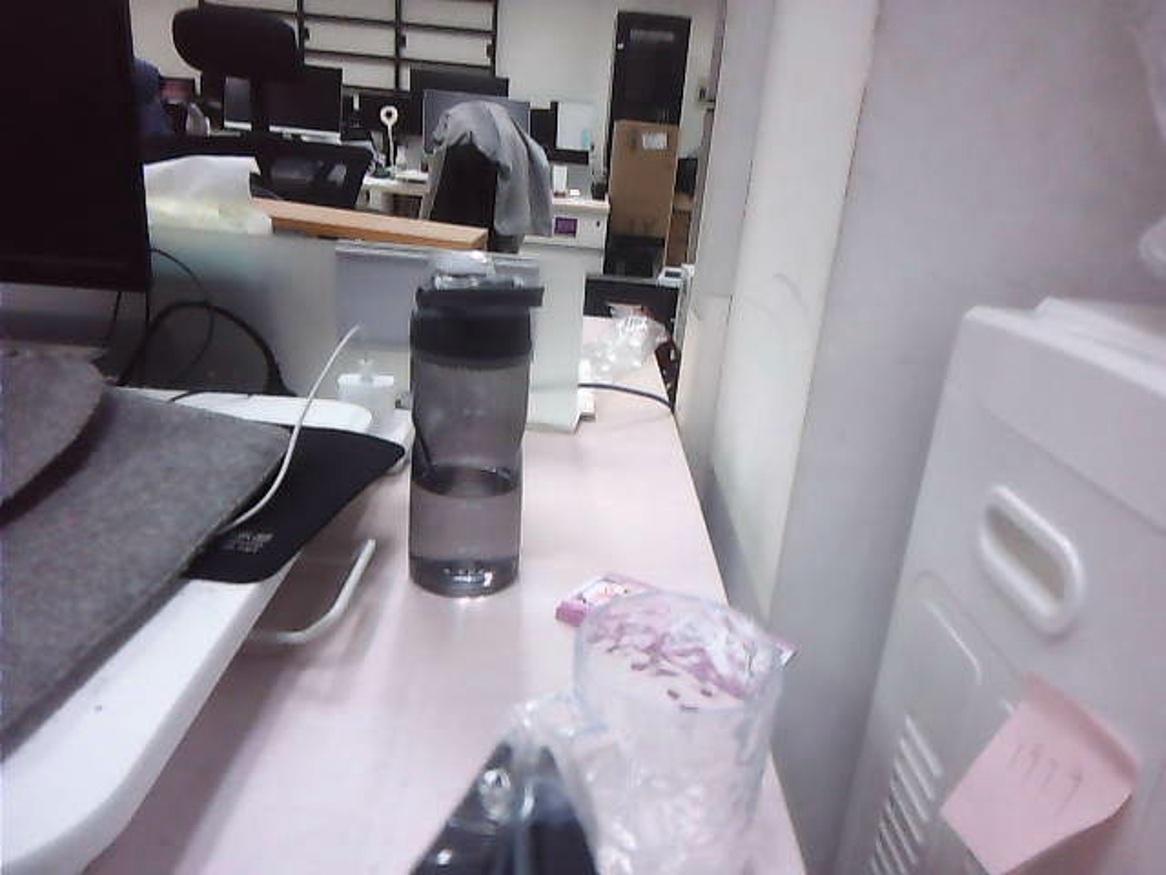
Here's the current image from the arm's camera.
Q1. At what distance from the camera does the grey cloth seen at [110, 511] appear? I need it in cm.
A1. Estimated at 41.1 cm.

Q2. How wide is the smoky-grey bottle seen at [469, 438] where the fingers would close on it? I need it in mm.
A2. That'd be about 66 mm.

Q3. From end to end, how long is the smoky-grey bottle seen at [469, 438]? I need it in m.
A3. My estimate is 0.210 m.

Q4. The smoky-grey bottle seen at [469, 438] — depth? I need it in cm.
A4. It's roughly 48.7 cm from the lens.

